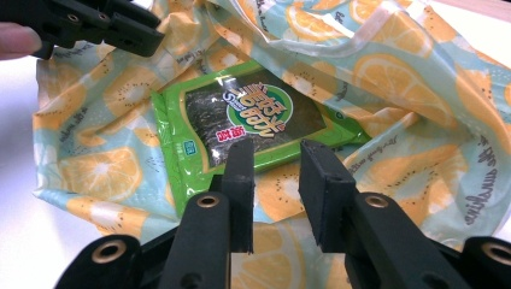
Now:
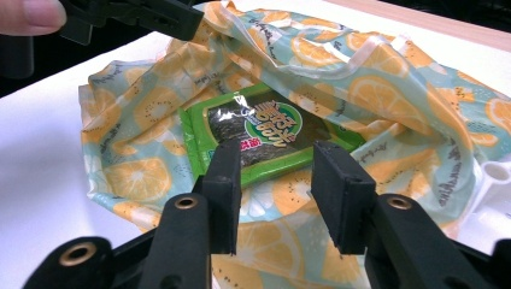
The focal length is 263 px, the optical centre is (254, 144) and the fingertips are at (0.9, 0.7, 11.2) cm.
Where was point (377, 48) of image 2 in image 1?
[392, 17]
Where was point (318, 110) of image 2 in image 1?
[316, 93]
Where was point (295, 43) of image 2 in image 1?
[291, 13]
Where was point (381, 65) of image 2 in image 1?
[396, 40]
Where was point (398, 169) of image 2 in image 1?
[409, 168]
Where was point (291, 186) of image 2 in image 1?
[278, 183]
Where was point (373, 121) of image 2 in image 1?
[381, 108]
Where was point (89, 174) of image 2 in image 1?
[39, 166]
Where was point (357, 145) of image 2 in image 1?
[355, 135]
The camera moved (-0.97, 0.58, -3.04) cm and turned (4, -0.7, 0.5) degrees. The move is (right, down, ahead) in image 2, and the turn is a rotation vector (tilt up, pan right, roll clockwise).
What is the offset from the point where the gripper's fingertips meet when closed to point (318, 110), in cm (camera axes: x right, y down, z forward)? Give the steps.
In image 1: (316, 93)
Lens distortion: small
With the camera's turn undone = (316, 93) rotated by (-4, 0.7, -0.5) degrees = (318, 111)
Shift in y = 111 - 110 = 1 px, too small to triangulate
Depth by eye ≈ 21.1 cm
Right of the camera = (x - centre x) * depth / focal length = (318 - 254) * 21.1 / 263 = 5.1 cm
Down from the camera = (y - centre y) * depth / focal length = (110 - 144) * 21.1 / 263 = -2.7 cm
From the fingertips = (right, down, depth) - fingertips = (5.1, -2.7, 21.1) - (0.9, 0.7, 11.2) = (4.2, -3.4, 9.9) cm
Would closing now pinch that exact spot? no
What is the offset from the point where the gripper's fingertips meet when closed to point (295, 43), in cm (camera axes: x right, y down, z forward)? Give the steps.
In image 1: (291, 13)
Lens distortion: small
With the camera's turn undone = (291, 13) rotated by (-4, 0.7, -0.5) degrees = (292, 35)
Shift in y = 35 - 43 = -8 px, too small to triangulate
Depth by eye ≈ 19.7 cm
Right of the camera = (x - centre x) * depth / focal length = (295 - 254) * 19.7 / 263 = 3.1 cm
Down from the camera = (y - centre y) * depth / focal length = (43 - 144) * 19.7 / 263 = -7.6 cm
From the fingertips = (right, down, depth) - fingertips = (3.1, -7.6, 19.7) - (0.9, 0.7, 11.2) = (2.2, -8.3, 8.5) cm
Would closing now pinch that exact spot? no
